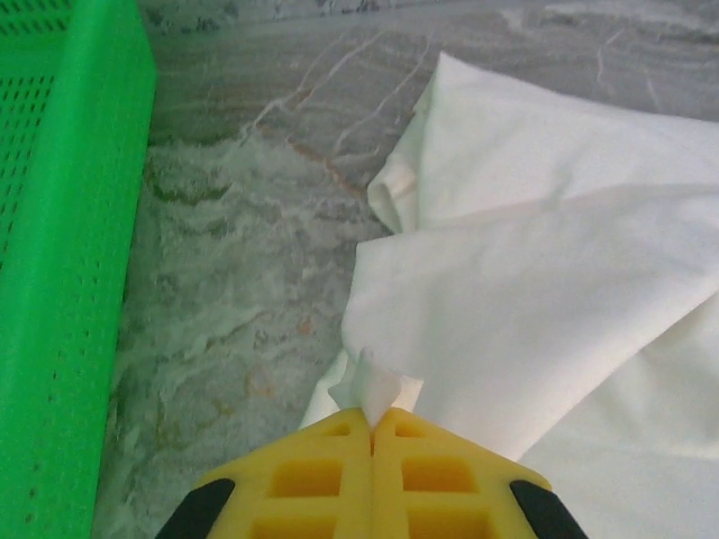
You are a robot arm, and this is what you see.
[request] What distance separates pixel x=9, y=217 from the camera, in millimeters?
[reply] 239 mm
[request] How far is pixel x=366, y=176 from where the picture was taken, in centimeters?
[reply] 24.2 cm
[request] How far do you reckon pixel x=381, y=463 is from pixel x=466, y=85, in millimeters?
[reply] 217 mm
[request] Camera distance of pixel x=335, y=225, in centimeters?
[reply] 23.2 cm
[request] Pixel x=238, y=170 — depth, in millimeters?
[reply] 248 mm
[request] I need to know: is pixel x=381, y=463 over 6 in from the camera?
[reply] no
